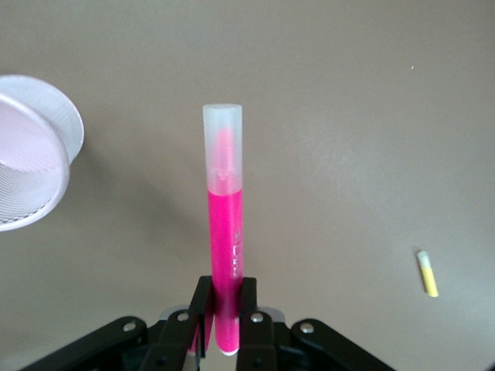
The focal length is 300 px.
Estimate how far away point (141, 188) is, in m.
0.310
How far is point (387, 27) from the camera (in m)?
0.329
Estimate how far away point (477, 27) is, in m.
0.370
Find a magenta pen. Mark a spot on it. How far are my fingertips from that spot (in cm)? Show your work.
Where the fingertips would meet: at (229, 295), depth ≈ 16.4 cm
Magenta pen: at (222, 119), depth ≈ 11.8 cm
Forward = object depth - fingertip depth = 11.8 - 16.4 = -4.6 cm
Right of the fingertips ≈ 0.0 cm
Down from the fingertips ≈ -8.6 cm
Straight-line distance = sqrt(forward^2 + right^2 + down^2) = sqrt((-4.6)^2 + 0.0^2 + (-8.6)^2) = 9.8 cm
